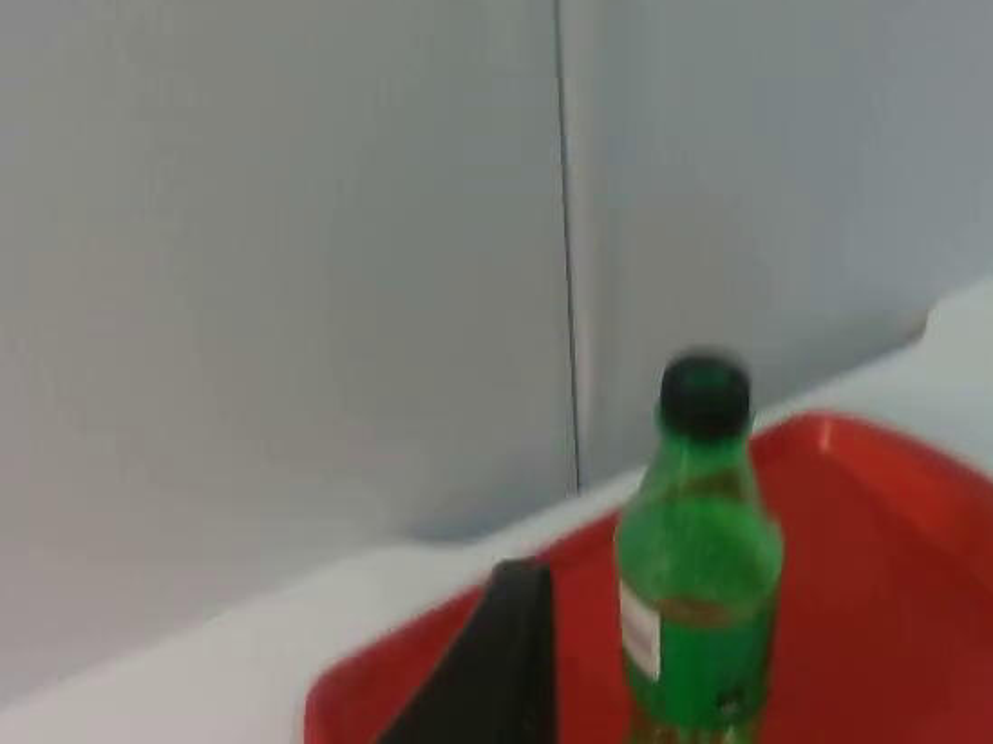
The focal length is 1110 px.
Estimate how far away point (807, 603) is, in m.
0.57
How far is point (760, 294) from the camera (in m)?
0.68
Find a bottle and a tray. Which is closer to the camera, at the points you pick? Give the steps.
Bottle: at (697, 536), depth ≈ 36.5 cm
Tray: at (946, 621), depth ≈ 56.5 cm
Compare the depths: 36.5 < 56.5
Closer: bottle
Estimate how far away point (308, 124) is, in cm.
44.8
